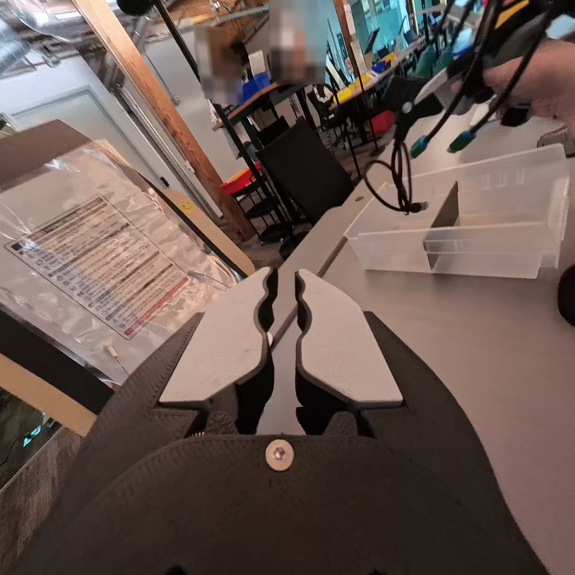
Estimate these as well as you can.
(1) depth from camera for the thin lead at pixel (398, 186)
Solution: Around 45.2cm.
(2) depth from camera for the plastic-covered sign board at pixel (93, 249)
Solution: Around 33.6cm.
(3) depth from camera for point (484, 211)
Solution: Around 47.8cm.
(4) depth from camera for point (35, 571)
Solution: Around 3.9cm.
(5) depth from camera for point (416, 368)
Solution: Around 7.3cm.
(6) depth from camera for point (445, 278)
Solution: Around 41.5cm.
